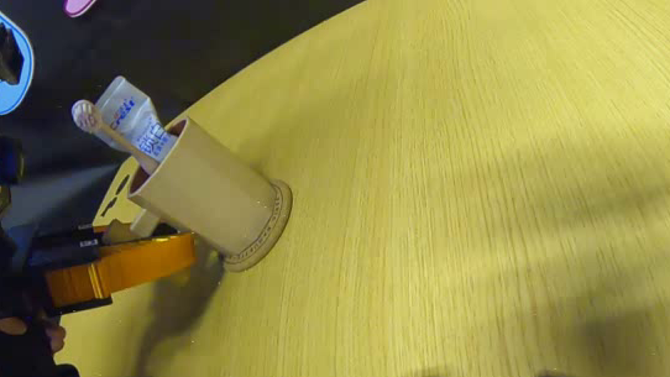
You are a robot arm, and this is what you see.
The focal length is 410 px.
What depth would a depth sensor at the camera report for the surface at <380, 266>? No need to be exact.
About 211 millimetres.
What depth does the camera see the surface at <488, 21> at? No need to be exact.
About 308 millimetres.
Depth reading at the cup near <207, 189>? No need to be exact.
About 273 millimetres.
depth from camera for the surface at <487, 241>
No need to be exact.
About 177 millimetres.
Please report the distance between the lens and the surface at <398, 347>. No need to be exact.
About 173 millimetres.
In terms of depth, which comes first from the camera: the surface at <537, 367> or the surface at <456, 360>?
The surface at <537, 367>.
